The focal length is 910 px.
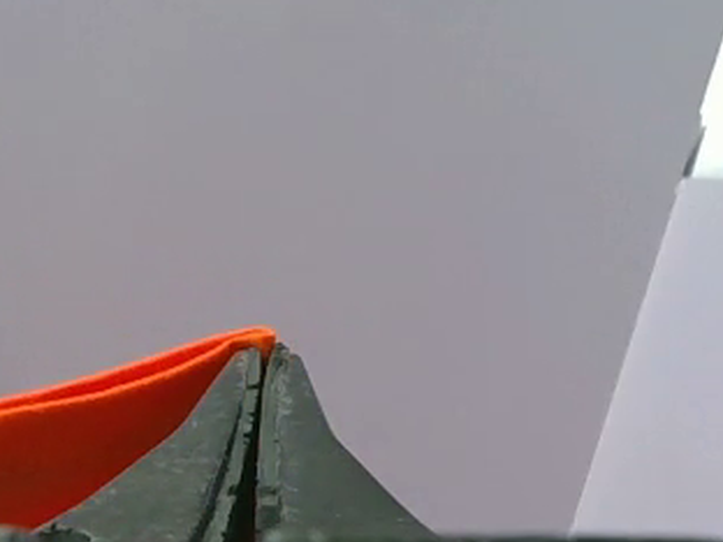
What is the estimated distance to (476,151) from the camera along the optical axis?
33.38 inches

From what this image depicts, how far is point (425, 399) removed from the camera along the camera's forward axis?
87.1 centimetres

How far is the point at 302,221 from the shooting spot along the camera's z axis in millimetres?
852

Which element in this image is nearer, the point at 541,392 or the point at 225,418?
the point at 225,418

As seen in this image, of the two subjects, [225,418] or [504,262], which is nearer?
[225,418]

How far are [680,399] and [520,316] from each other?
6.50 inches

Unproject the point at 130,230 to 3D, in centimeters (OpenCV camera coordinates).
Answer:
(-21.8, -3.8, 84.8)

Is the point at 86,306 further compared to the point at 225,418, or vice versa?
the point at 86,306

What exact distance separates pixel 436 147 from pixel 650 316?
9.83 inches

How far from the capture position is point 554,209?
85.4 centimetres

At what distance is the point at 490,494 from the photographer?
88.0 centimetres

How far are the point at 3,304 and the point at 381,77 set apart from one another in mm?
417

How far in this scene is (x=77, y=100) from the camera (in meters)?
0.832

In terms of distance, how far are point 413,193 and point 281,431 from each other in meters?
0.752

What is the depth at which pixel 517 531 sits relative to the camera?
2.899ft

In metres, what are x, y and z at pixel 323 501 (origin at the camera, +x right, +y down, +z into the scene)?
(-0.004, 0.022, 0.086)

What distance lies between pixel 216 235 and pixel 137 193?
0.275 ft

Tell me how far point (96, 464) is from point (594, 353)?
2.495 feet

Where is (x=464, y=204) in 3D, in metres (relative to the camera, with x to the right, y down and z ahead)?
(0.094, -0.061, 0.853)

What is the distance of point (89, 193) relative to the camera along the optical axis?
84.3 cm

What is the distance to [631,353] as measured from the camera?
0.871 metres
